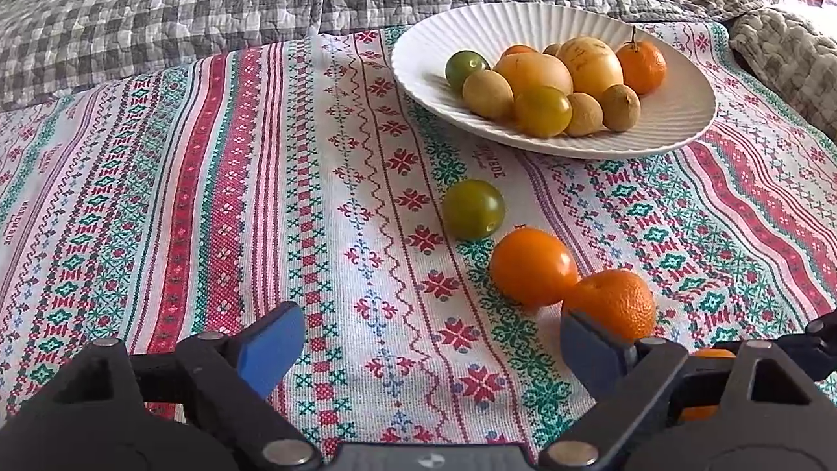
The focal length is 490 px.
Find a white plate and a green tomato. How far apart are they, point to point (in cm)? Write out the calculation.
White plate: pixel (678, 112), depth ~ 26.9 cm
Green tomato: pixel (472, 205), depth ~ 22.1 cm
Difference across the image ~ 14.6 cm
Depth difference = 26.9 - 22.1 = 4.8 cm
Straight-line distance = sqrt(difference across the image**2 + depth difference**2) = sqrt(14.6**2 + 4.8**2) = 15.4 cm
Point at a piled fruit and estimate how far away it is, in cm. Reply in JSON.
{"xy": [570, 103], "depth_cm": 25.9}
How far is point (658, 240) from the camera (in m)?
0.23
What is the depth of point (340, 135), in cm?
28.3
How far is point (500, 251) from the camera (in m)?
0.20
